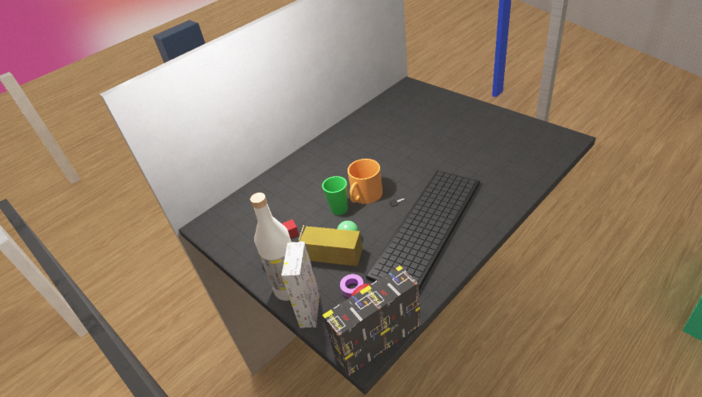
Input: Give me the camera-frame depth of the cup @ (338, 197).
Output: It's roughly 1.30 meters from the lens.
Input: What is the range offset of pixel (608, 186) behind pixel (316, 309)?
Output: 1.39 meters more distance.
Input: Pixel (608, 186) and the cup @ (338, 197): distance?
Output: Estimated: 1.82 meters.
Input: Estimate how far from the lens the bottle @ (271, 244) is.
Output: About 1.03 meters.
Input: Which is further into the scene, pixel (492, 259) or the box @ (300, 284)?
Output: That would be pixel (492, 259).
